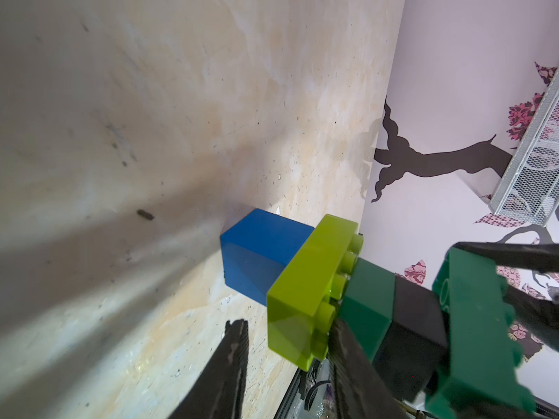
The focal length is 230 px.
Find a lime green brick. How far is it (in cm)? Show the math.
Position in the image: (311, 281)
Edge pixels: (277, 279), (338, 299)
Span in pixels = √((338 - 277)² + (299 - 279)²) = 64 px
True span ≈ 2.7 cm
Distance = focal length · true span / span in pixels = 230 · 2.7 / 64 = 9.7 cm
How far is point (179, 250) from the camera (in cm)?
9.5
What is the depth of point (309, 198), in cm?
22.3
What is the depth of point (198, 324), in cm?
11.7
